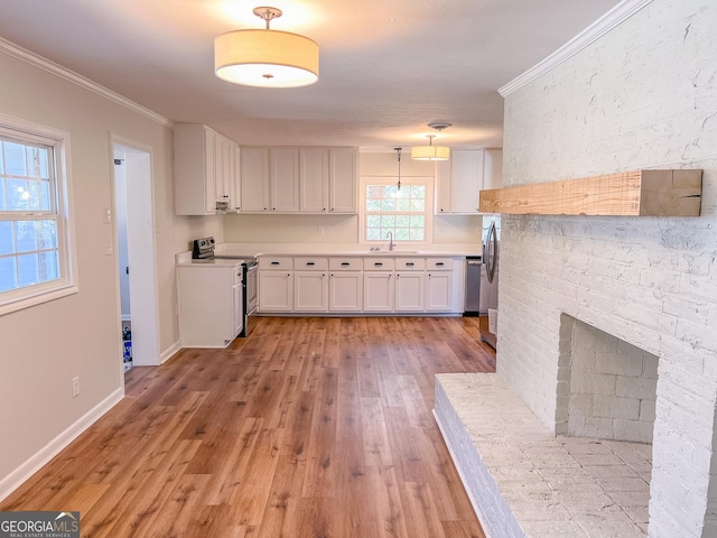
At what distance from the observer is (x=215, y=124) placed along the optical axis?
5.09 meters

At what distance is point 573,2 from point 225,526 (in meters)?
2.78

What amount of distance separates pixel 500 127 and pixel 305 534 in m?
4.35

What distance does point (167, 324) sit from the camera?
4.93 metres

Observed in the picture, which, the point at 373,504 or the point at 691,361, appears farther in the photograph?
the point at 373,504

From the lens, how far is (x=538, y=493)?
205cm

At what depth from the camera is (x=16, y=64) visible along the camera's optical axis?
2.64 metres

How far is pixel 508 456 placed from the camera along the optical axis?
2352mm

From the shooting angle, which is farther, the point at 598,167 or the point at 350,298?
the point at 350,298

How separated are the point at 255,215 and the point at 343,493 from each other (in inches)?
206

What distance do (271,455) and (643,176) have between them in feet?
8.16

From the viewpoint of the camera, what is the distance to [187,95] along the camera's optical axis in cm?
371

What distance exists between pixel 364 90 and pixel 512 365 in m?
2.16

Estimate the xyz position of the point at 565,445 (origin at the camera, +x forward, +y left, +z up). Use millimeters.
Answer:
(2488, -1049, -896)

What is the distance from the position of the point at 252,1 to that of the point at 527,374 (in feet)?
8.13

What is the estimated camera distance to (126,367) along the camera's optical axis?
15.2 feet

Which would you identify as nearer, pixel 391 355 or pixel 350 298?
pixel 391 355

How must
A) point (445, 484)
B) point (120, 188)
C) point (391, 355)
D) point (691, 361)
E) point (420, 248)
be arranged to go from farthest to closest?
point (420, 248), point (120, 188), point (391, 355), point (445, 484), point (691, 361)

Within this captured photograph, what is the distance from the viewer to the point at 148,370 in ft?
14.9

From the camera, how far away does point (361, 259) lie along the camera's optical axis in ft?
22.0

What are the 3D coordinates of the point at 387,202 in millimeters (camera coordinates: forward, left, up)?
(7289, -425, 991)

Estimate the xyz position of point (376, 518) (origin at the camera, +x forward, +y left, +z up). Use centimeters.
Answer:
(240, -9, -122)

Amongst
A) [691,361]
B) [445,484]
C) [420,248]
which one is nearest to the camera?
[691,361]
